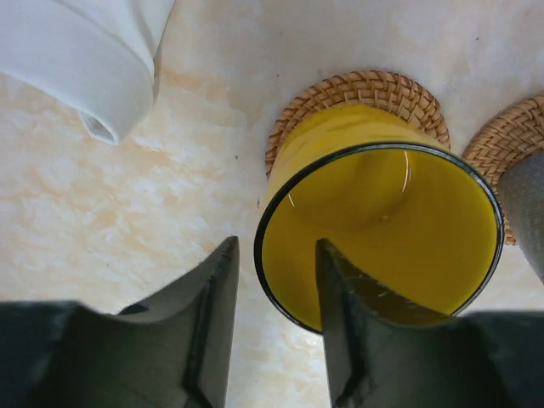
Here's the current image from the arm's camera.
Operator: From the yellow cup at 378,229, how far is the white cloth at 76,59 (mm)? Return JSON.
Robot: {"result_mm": 171}
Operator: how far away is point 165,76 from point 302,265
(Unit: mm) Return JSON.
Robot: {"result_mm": 127}
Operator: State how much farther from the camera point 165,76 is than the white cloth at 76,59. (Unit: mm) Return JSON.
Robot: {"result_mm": 38}
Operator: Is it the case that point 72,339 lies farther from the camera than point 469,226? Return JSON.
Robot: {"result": false}
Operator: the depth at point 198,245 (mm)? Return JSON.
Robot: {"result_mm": 238}
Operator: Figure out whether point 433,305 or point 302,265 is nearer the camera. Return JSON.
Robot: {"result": "point 433,305"}
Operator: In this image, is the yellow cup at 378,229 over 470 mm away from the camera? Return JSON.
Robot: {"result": false}
